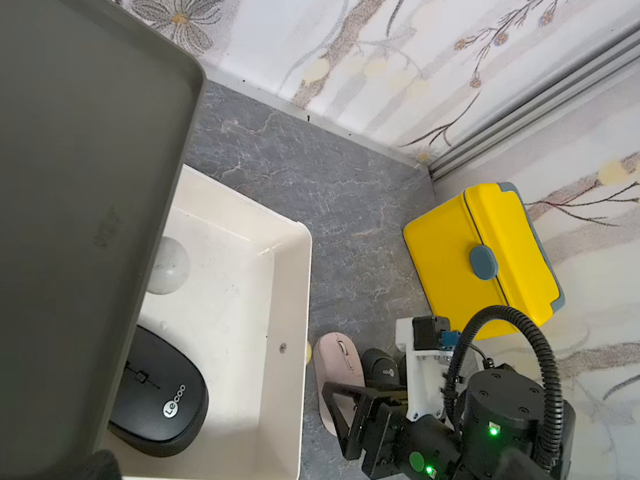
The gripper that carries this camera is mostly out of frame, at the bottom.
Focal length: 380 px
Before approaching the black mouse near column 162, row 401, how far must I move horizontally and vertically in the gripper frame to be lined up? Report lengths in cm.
8.8 cm to the left, 10.0 cm down
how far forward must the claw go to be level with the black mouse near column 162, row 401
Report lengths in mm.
114 mm
